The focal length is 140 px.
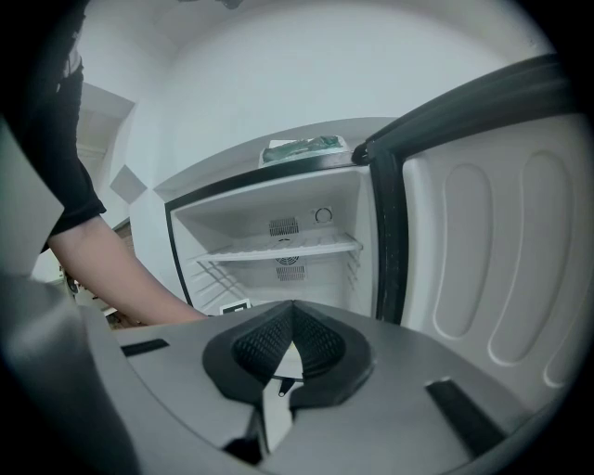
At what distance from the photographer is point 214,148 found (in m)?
0.490

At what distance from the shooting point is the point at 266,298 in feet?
1.525

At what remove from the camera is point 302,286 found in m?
0.436

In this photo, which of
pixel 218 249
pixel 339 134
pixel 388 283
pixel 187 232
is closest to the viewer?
pixel 388 283

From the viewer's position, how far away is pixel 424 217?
89 millimetres

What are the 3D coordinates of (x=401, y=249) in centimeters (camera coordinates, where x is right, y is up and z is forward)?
(10.1, -1.5, 11.5)

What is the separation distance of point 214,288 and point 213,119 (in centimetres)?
69.6

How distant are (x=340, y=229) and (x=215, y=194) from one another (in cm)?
31.6

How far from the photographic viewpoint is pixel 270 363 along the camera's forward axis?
0.071 meters

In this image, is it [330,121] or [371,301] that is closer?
[371,301]

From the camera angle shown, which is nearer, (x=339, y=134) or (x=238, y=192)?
(x=238, y=192)

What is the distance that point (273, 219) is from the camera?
1.381 feet

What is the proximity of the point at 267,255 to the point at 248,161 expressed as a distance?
575mm

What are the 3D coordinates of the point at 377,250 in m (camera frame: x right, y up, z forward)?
(0.113, -0.024, 0.177)

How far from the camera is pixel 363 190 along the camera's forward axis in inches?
7.11

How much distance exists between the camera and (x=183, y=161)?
532mm

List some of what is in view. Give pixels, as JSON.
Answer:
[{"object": "wire shelf", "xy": [279, 250]}]

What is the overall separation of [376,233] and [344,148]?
6.32 inches
